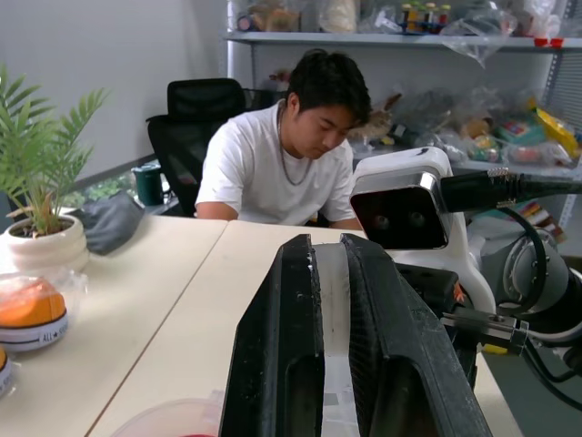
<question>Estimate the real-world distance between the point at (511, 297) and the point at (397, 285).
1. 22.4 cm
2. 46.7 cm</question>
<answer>1</answer>
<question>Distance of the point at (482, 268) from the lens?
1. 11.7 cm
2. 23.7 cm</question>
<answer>2</answer>
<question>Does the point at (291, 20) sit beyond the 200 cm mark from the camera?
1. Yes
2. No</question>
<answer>2</answer>
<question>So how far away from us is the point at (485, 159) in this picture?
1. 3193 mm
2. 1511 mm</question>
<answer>2</answer>
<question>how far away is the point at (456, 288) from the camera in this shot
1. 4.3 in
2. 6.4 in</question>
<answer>2</answer>
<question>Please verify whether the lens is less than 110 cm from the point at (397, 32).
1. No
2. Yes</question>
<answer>1</answer>
